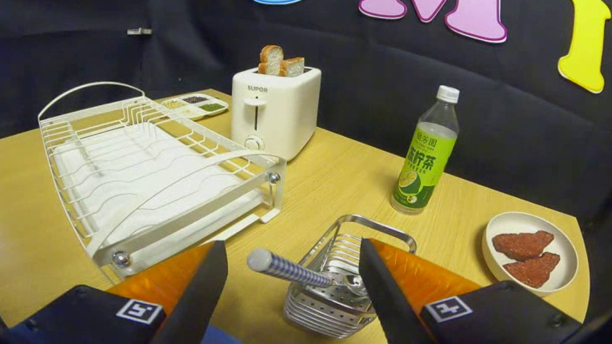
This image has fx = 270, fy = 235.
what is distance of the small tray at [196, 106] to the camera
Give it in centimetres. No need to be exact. Roughly 60 centimetres from the viewpoint.
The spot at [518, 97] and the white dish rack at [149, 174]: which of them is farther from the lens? I'd go with the spot at [518, 97].
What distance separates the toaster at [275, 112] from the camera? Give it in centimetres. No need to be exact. That's 40 centimetres.
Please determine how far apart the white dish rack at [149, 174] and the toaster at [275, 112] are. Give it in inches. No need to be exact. Around 9 inches.
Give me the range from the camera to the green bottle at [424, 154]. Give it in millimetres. It's 332 millimetres away.
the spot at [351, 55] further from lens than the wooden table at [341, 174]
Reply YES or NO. YES
